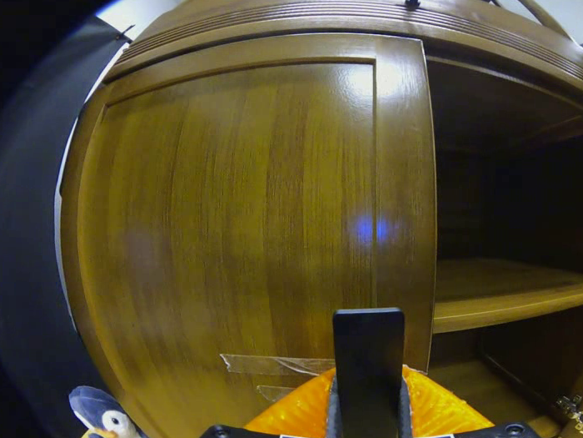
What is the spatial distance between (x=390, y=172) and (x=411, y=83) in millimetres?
67

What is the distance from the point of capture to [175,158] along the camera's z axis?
0.150m

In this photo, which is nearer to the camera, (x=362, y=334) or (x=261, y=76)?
(x=362, y=334)

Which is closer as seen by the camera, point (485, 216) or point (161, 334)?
point (161, 334)

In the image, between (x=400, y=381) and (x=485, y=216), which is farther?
(x=485, y=216)

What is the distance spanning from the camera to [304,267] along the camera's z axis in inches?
5.33

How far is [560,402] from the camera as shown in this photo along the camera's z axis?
0.124m

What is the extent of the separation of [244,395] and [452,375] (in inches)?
17.35

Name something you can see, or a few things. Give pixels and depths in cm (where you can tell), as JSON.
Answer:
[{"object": "plush penguin", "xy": [117, 436]}, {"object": "plain wooden shelf", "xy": [517, 290], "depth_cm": 15.2}]

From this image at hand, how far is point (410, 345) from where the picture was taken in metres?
0.118

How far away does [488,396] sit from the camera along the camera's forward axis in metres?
0.251

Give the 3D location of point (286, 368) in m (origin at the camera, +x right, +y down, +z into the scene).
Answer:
(-0.009, 0.098, 0.136)

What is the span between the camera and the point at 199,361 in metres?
0.145

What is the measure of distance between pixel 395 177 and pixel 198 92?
139 millimetres

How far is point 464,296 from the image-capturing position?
0.529ft

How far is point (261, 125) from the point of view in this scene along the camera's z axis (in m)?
0.143

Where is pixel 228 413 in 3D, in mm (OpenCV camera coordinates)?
(-61, 152, 143)

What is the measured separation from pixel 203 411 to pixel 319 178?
0.205m
